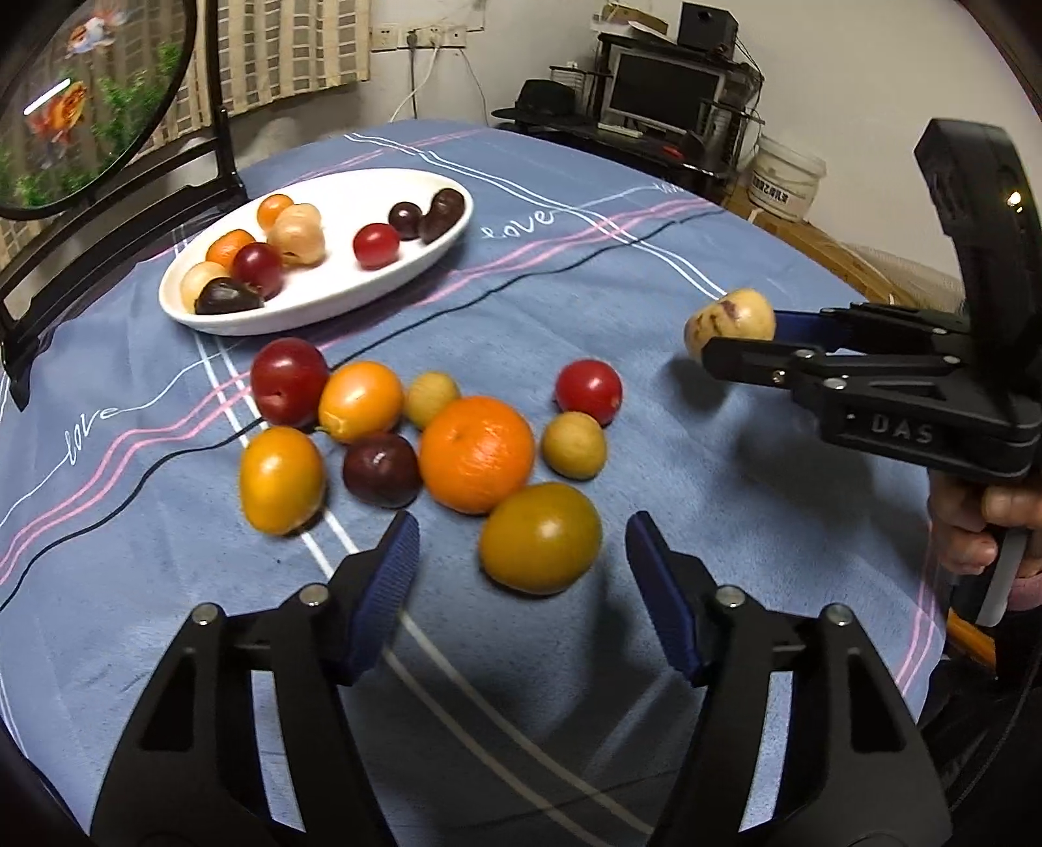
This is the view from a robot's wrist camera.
How far would I have to move to get from the white bucket at pixel (785, 175) to the yellow-green fruit at pixel (540, 537) in a straight line, in centimeters?
Roughly 140.6 centimetres.
Identify the one closer to the camera: the white bucket at pixel (785, 175) or the red tomato at pixel (587, 390).
The red tomato.
How far off is the yellow-green fruit at pixel (540, 537) from whoever took this picture, in centimeters?
Roughly 11.8 centimetres.
Ignore everything else; how wide is the yellow-green fruit at pixel (540, 537), in centimeters?
Roughly 4.1 centimetres.
